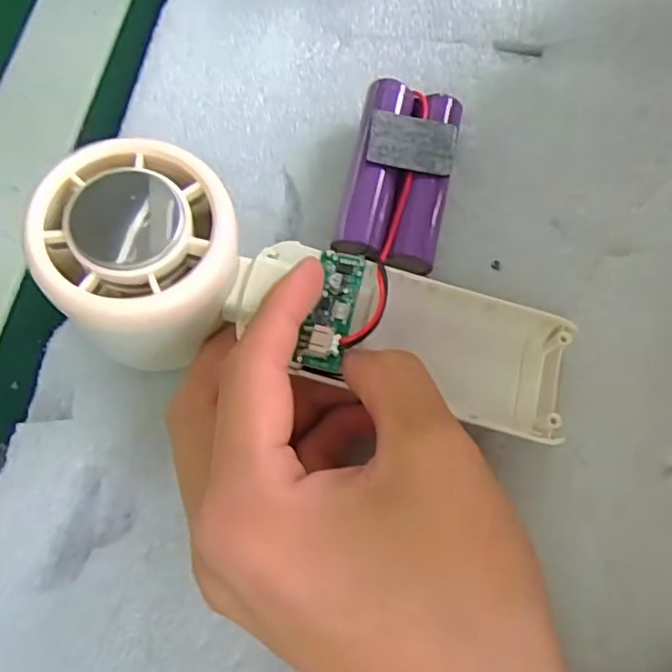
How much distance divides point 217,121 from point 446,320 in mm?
120

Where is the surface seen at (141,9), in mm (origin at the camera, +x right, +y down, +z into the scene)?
(-88, -149, 271)

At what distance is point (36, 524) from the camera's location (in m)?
0.192

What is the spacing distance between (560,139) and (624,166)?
0.026 meters

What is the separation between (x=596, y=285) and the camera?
0.700 feet

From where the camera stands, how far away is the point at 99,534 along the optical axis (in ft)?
0.632

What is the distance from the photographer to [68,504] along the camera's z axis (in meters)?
0.196

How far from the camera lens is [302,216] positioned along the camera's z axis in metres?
0.224

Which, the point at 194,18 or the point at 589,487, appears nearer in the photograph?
the point at 589,487

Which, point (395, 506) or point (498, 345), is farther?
point (498, 345)

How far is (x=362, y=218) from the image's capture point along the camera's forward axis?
20.5 cm

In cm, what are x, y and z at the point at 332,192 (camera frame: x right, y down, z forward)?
(-0.1, -5.4, 22.4)

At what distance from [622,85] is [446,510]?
0.195 meters

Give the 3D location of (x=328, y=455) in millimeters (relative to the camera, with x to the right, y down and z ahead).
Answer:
(-2, 38, 188)

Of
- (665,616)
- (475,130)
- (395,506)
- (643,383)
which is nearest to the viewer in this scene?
(395,506)

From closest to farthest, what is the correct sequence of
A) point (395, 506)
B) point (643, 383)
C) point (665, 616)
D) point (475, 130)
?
point (395, 506)
point (665, 616)
point (643, 383)
point (475, 130)

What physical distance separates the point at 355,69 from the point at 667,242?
137mm

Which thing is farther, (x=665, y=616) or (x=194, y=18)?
(x=194, y=18)

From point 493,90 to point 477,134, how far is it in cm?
2.1

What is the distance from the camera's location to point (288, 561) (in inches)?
4.97

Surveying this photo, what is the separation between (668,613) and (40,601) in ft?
0.634

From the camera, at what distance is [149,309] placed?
0.511 ft

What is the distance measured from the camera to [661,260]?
21.4 centimetres
